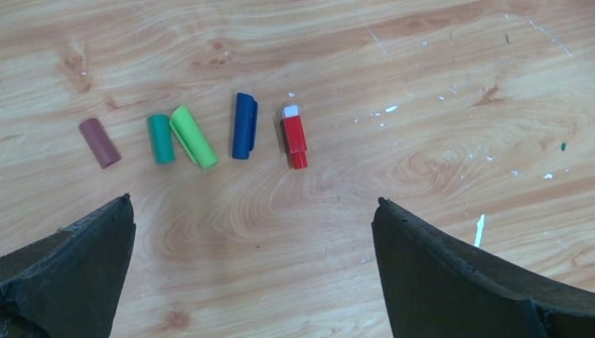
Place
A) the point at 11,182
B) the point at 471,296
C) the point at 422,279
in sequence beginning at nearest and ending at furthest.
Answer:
the point at 471,296 → the point at 422,279 → the point at 11,182

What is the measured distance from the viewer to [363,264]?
0.294 m

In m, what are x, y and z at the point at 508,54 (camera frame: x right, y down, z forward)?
(0.153, -0.083, 0.327)

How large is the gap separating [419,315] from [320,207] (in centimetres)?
17.9

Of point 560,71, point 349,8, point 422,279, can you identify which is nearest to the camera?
point 422,279

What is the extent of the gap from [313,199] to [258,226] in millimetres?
41

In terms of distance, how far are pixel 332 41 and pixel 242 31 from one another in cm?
6.3

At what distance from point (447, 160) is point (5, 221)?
29.0cm

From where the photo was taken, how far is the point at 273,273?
0.282 meters

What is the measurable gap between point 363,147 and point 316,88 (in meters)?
0.051

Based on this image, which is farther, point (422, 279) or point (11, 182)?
point (11, 182)

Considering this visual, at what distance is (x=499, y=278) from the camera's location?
0.088 m

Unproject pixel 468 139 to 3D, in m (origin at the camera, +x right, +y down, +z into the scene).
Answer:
(0.119, -0.021, 0.316)

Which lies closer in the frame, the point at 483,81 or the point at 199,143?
the point at 199,143

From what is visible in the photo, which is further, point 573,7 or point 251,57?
point 573,7

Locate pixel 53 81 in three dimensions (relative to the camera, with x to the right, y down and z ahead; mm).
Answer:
(-154, -55, 260)

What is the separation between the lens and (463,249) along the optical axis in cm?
10.6

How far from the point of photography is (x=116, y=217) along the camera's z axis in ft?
0.410

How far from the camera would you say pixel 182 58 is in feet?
0.912

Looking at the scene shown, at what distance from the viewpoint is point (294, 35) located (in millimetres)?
295

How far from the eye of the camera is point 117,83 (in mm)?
268

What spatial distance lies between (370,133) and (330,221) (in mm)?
66

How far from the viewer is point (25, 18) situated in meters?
0.259
